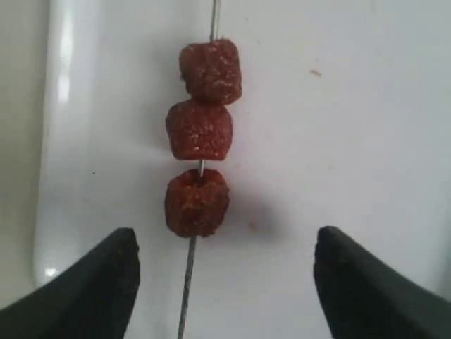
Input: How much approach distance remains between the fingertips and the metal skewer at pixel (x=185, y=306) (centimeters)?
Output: 2.5
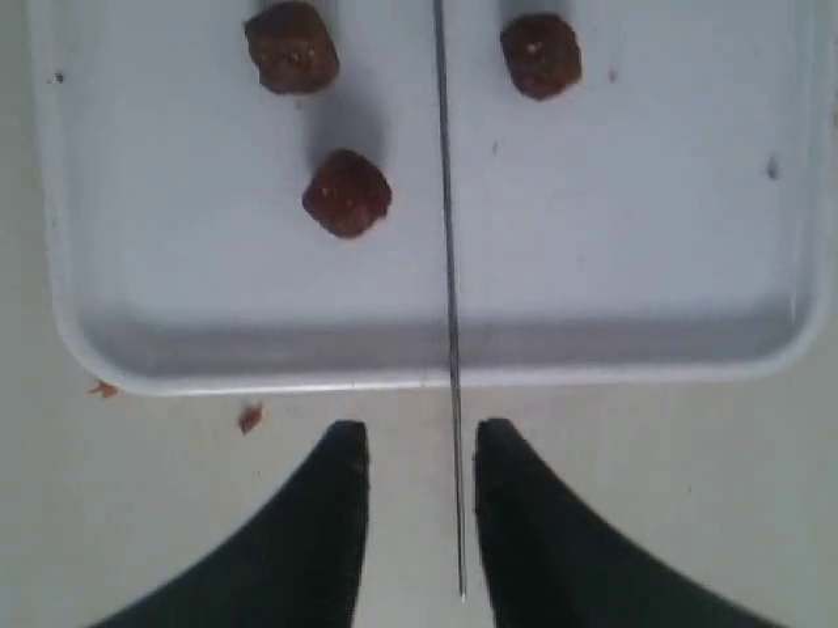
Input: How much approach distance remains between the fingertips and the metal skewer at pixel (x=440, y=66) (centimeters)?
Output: 12.5
